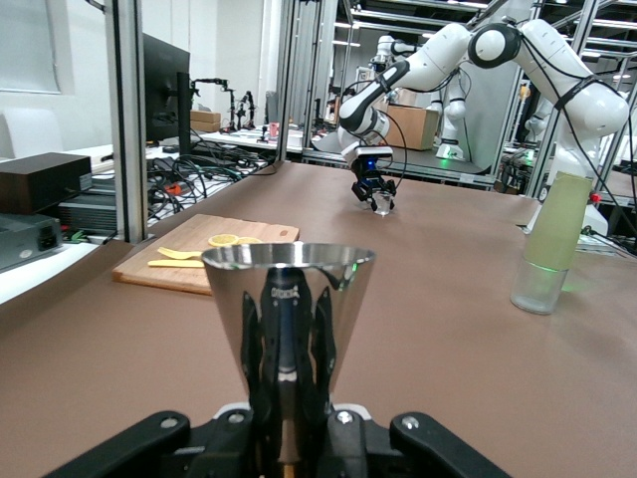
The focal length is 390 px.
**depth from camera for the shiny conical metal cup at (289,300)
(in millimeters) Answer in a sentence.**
The distance between the lens and the shiny conical metal cup at (289,300) is 98 mm.

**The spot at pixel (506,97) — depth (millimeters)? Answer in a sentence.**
The camera is separated from the spot at pixel (506,97) by 2312 mm.

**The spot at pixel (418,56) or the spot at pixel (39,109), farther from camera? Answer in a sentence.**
In terms of distance to the camera, between the spot at pixel (418,56) and the spot at pixel (39,109) the larger belongs to the spot at pixel (39,109).

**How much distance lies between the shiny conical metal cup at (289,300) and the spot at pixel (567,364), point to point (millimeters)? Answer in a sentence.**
The straight-line distance between the shiny conical metal cup at (289,300) and the spot at pixel (567,364) is 560 mm.

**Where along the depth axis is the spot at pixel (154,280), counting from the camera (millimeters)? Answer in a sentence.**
The spot at pixel (154,280) sits 571 mm from the camera.

